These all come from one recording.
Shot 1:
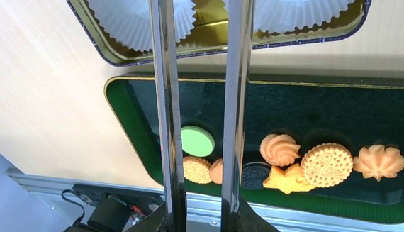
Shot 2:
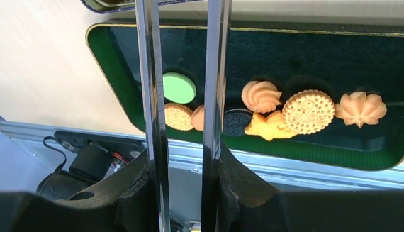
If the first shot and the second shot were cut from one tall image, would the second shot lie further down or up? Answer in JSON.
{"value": "down"}
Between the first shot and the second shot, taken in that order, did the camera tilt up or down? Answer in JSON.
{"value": "down"}
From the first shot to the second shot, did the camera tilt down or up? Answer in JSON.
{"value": "down"}
